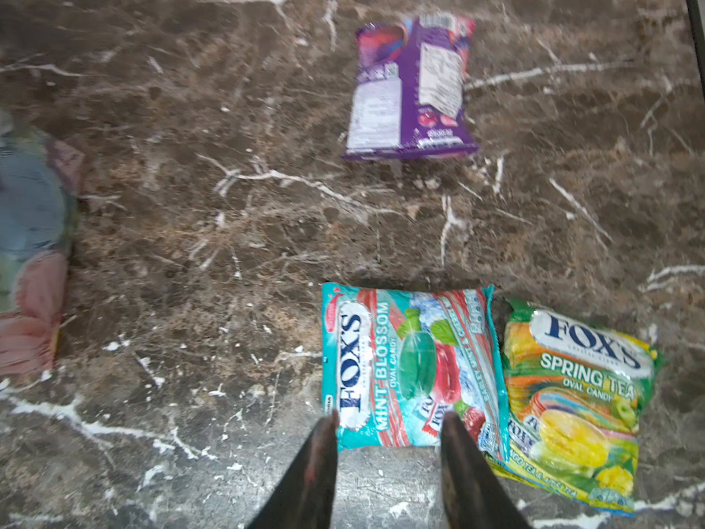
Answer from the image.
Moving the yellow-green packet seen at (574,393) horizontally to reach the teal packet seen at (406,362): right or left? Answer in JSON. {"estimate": "left"}
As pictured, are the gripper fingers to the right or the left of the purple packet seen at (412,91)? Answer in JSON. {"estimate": "left"}
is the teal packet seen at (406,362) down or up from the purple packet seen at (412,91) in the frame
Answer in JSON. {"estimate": "down"}
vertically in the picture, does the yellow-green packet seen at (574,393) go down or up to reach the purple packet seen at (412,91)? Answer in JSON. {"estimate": "up"}
